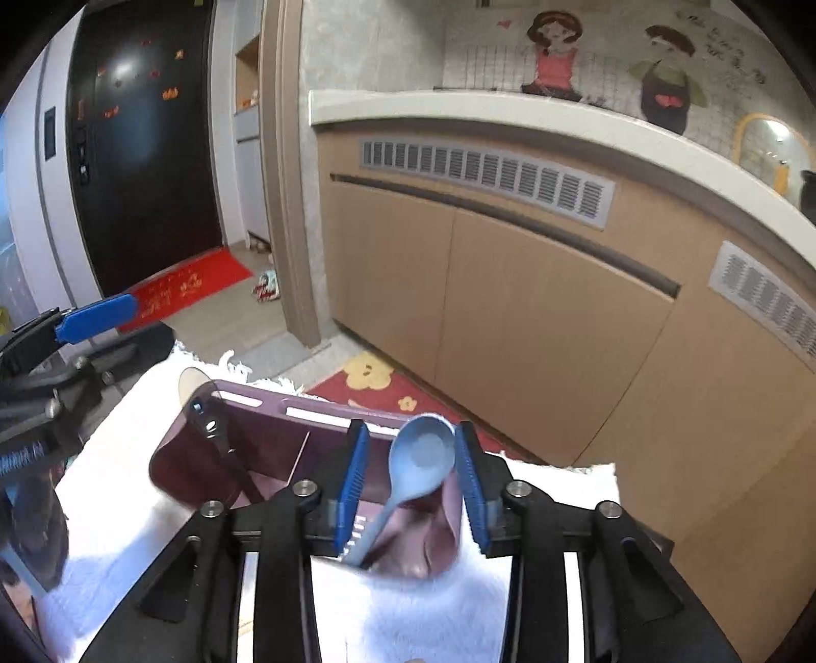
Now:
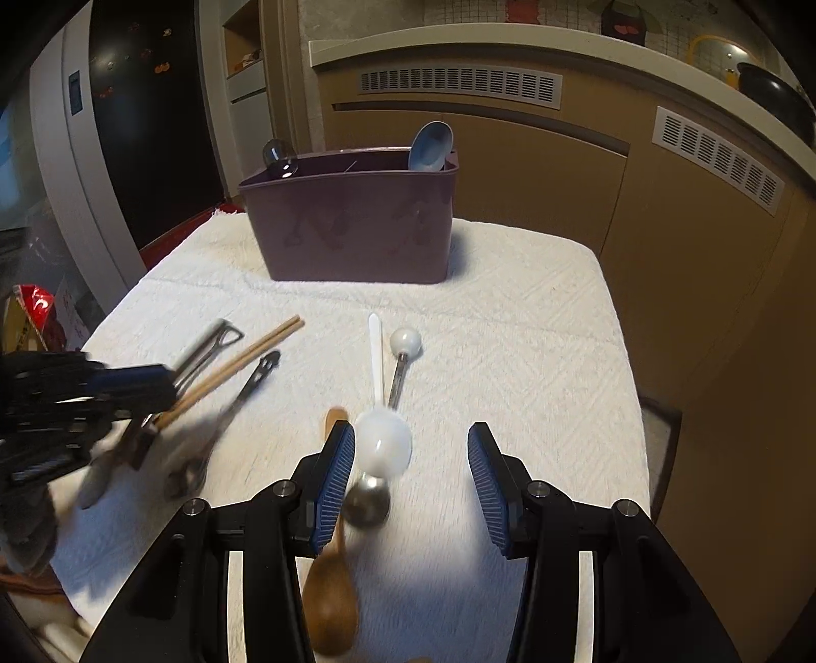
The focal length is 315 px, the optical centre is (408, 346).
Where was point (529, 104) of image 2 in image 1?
[565, 218]
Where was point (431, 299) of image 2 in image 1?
[406, 614]
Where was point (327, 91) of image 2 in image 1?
[326, 156]
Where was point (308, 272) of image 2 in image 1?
hidden
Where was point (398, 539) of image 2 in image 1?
out of view
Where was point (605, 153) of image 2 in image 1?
[649, 293]
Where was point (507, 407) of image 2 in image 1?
out of view
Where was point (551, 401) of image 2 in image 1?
out of view
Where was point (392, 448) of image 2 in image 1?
out of view
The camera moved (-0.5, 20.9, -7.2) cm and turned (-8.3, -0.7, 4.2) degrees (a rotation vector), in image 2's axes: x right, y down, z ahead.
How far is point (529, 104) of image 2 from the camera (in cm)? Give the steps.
Same point in image 1: (565, 218)
Lens distortion: too large to triangulate
Depth by eye: about 47.1 cm
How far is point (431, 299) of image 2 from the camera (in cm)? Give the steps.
Same point in image 1: (406, 614)
Lens distortion: too large to triangulate
Depth by eye: about 26.5 cm
